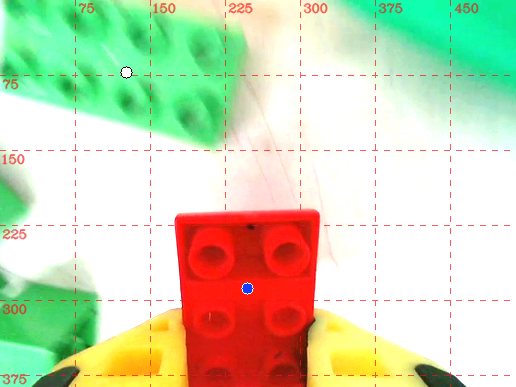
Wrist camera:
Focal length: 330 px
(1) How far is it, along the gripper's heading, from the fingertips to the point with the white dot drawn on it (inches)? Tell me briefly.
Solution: Roughly 1 inch ahead of the tips.
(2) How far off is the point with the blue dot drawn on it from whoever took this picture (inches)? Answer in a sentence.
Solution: Its depth is about 3 inches.
